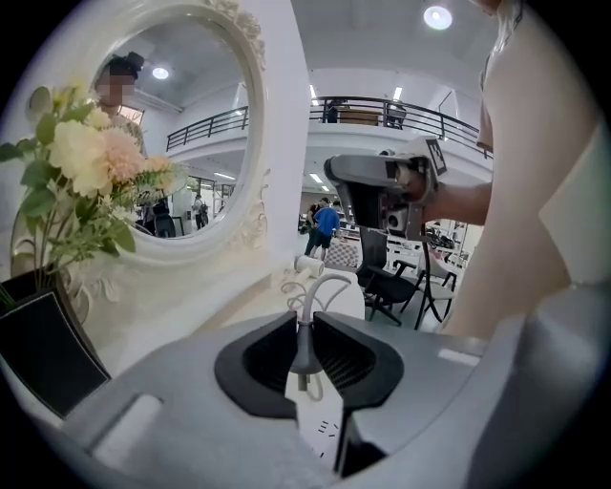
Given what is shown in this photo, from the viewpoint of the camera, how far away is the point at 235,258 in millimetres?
434

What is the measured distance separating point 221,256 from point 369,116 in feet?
13.326

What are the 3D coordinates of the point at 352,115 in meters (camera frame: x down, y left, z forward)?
(-2.991, -1.098, 2.652)

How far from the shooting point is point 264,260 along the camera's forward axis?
49.9 centimetres

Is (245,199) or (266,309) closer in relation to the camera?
(266,309)

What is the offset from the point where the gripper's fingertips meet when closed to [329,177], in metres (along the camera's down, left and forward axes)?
(-0.125, -0.018, 0.039)

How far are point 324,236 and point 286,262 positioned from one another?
8.895 feet

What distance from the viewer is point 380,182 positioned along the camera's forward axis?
0.143 m

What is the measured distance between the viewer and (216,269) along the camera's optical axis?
0.353 m

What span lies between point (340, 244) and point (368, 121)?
9.830ft

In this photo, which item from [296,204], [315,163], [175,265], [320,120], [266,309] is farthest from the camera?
[315,163]

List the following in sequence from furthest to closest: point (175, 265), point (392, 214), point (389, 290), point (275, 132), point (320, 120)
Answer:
point (320, 120) > point (389, 290) > point (275, 132) > point (175, 265) > point (392, 214)

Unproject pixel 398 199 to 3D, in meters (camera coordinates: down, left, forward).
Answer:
(-0.060, -0.129, 0.177)

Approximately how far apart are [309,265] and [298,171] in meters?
0.701

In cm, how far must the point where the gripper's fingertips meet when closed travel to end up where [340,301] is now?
38.6

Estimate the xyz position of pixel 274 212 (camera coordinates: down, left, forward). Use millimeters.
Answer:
(-139, 149, 662)

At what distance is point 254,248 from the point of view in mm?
530

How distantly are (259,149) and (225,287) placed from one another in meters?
0.445

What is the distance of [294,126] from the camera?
2.332 feet

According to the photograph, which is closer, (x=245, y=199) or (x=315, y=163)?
(x=245, y=199)

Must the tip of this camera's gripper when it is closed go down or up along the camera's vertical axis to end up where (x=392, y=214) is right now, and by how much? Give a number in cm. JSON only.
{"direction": "up", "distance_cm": 9.0}

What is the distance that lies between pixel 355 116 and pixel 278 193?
11.752ft

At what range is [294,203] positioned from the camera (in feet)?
3.218

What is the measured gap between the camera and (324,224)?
3126 millimetres

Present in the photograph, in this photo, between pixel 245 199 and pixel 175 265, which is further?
pixel 245 199

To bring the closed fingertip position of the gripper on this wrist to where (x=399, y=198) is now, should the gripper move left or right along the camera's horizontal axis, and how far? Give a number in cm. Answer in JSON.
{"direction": "right", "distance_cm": 12.2}

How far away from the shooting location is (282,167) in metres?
0.657
